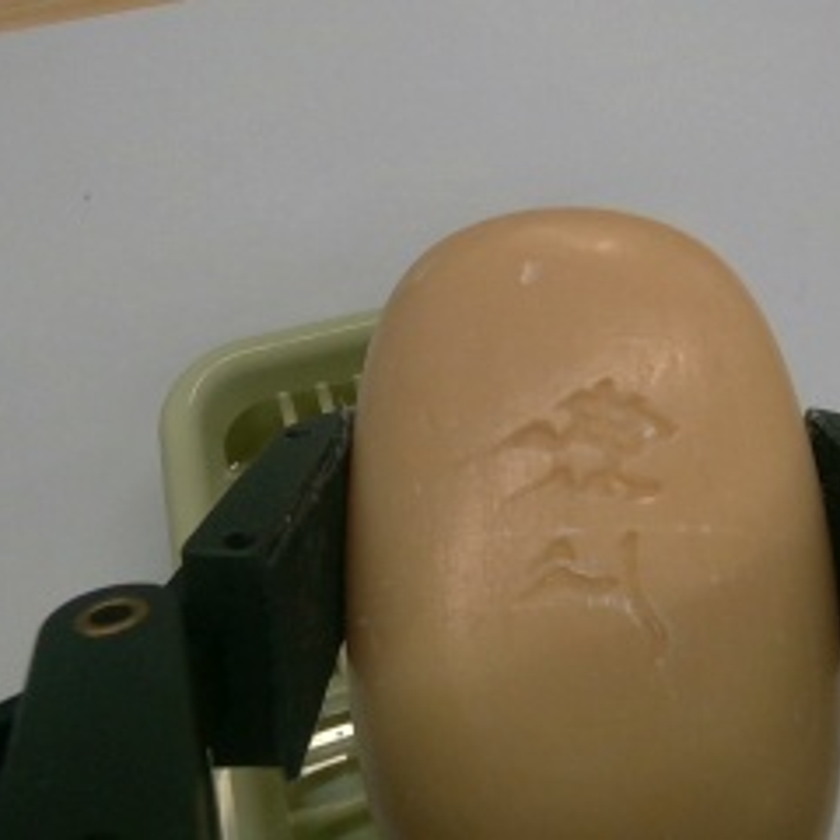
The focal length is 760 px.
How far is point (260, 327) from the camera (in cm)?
20.3
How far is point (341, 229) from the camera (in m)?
0.222
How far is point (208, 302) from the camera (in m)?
0.206
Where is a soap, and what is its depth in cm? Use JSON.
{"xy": [596, 631], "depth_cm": 7.2}
